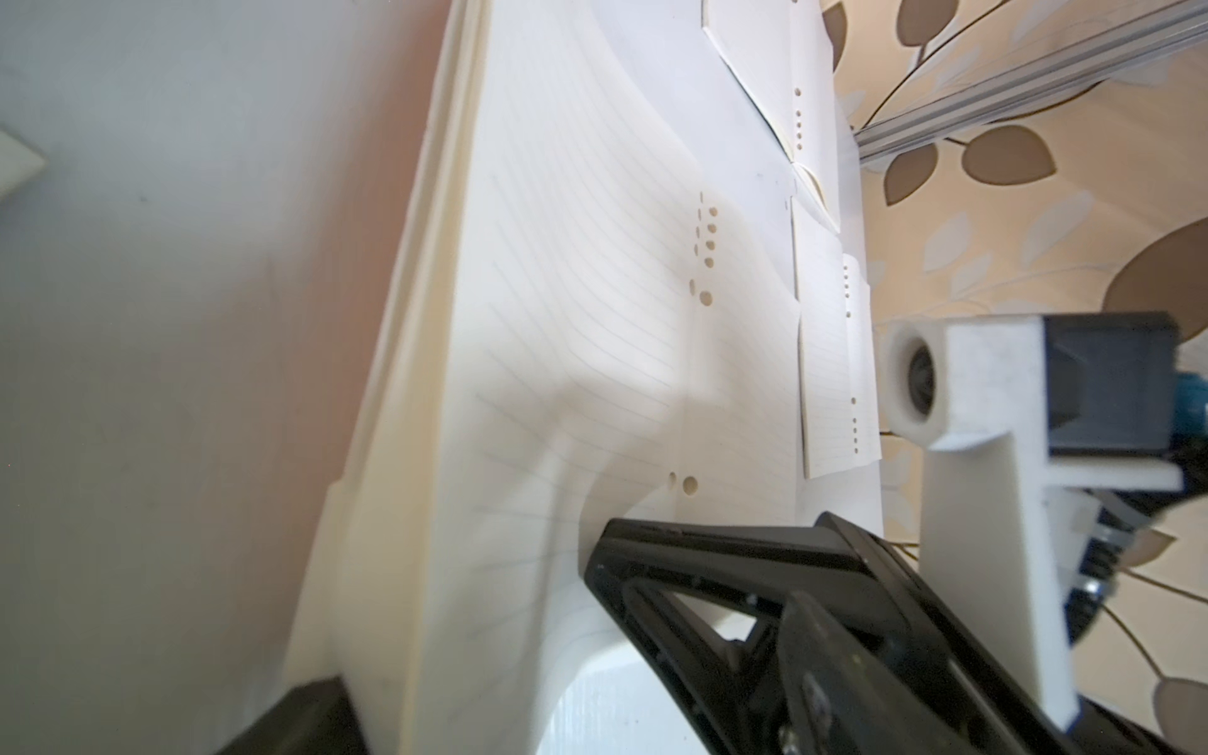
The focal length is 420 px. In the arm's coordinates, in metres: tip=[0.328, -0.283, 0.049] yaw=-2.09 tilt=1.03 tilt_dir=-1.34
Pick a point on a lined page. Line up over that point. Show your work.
Lined page: pixel (560, 274)
Where the gripper would land: (526, 590)
Gap right in the picture ≈ 0.001 m
Gap up in the picture ≈ 0.080 m
Picture right, in the arm's axes = (cos(yaw), sin(yaw)) = (cos(-2.09), sin(-2.09)) = (-0.496, -0.868)
Picture up, in the arm's axes = (-sin(yaw), cos(yaw)) = (0.868, -0.496)
Move = gap right × picture right + gap up × picture up = 0.001 × (-0.496, -0.868) + 0.080 × (0.868, -0.496) = (0.069, -0.041) m
Goal = tip + move = (0.328, -0.283) + (0.069, -0.041) = (0.397, -0.324) m
Distance to move = √(0.069² + (-0.041)²) = 0.080 m
Already lined up (within 0.02 m)? 0.080 ≥ 0.02, so no
